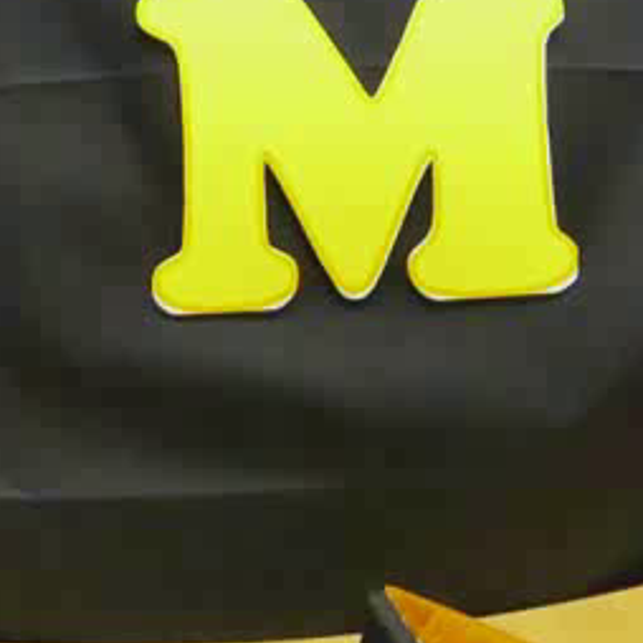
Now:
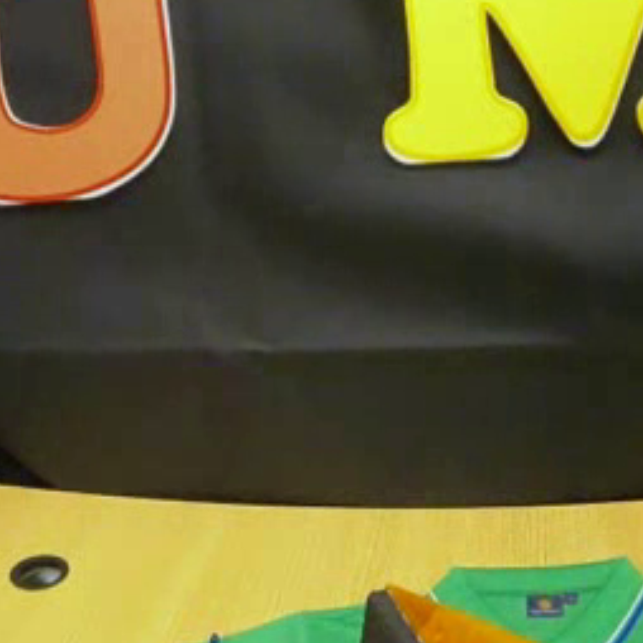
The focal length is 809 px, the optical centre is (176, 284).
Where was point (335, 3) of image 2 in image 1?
[113, 145]
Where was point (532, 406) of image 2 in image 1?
[297, 549]
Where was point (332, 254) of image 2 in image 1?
[90, 400]
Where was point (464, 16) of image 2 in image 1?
[243, 164]
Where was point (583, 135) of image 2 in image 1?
[353, 287]
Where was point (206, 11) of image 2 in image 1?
out of view
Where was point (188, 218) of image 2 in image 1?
out of view
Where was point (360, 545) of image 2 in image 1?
out of view
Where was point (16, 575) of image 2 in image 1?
out of view
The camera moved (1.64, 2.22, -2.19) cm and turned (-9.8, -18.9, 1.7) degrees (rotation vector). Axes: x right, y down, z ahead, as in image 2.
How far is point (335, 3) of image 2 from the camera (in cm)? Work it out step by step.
In image 1: (113, 145)
Lens distortion: too large to triangulate
Depth: about 59.4 cm
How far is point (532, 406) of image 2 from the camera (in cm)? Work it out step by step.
In image 1: (297, 549)
Lens distortion: too large to triangulate
Depth: about 63.0 cm
